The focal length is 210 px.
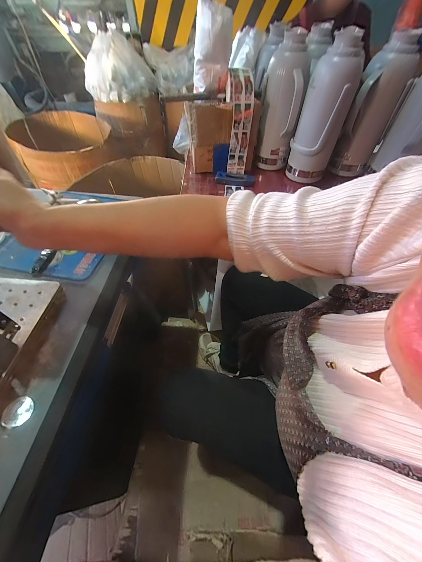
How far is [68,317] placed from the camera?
0.341 m

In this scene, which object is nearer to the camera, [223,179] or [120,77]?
[223,179]

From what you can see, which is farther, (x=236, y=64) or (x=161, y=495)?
(x=236, y=64)

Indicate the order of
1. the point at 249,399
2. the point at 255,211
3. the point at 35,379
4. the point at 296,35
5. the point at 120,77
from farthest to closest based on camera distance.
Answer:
the point at 120,77, the point at 296,35, the point at 249,399, the point at 35,379, the point at 255,211

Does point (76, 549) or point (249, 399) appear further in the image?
point (76, 549)

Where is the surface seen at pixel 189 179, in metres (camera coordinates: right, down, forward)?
(-0.086, -0.394, 0.826)

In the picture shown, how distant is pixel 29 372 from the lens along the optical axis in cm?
28.9

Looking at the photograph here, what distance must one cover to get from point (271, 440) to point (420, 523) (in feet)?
1.084

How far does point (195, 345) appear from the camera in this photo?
993 mm

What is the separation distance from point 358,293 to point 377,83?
2.581 ft

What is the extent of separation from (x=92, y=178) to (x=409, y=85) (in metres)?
1.277

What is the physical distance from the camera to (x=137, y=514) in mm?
632

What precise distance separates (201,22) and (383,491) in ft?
3.216

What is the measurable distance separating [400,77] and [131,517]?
156.6 centimetres

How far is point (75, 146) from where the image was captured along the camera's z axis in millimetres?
1891

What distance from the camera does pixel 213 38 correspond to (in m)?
0.574

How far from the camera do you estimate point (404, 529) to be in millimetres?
123

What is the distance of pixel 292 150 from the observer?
735mm

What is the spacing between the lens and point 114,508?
716 millimetres

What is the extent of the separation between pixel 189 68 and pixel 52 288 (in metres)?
2.451

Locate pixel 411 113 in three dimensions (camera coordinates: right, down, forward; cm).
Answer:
(60.8, -50.7, 64.3)

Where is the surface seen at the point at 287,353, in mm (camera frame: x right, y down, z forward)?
(113, 106, 312)

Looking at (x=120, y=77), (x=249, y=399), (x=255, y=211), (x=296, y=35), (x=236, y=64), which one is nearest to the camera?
(x=255, y=211)
